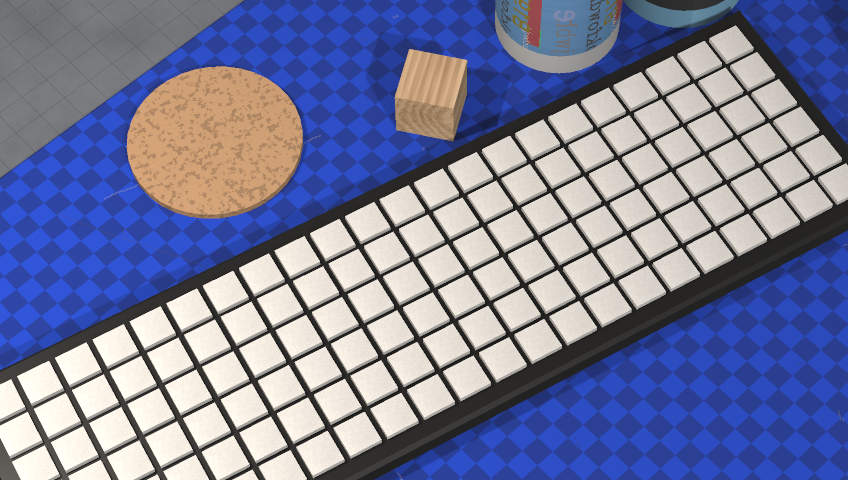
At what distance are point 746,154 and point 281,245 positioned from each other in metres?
0.23

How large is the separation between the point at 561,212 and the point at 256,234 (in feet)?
0.49

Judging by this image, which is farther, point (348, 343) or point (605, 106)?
point (605, 106)

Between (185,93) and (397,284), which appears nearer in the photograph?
(397,284)

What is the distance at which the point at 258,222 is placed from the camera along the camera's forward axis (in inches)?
37.56

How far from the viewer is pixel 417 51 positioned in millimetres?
967

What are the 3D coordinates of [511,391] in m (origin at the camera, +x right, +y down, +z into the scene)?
(0.040, 0.069, 0.891)

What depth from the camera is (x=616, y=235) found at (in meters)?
0.93

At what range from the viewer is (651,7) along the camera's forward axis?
3.284ft

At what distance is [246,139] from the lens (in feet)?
3.19

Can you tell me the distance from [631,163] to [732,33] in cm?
9.5

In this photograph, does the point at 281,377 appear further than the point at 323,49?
No

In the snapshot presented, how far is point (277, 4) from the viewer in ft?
3.35

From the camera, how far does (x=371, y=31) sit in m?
1.01

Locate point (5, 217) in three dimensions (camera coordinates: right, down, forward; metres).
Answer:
(-0.205, -0.011, 0.957)

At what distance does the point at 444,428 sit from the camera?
2.898ft

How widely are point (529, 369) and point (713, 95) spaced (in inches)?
6.95

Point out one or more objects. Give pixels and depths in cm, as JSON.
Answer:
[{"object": "coaster", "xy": [215, 142], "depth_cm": 97.3}, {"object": "keyboard", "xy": [449, 284], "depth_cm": 91.6}]
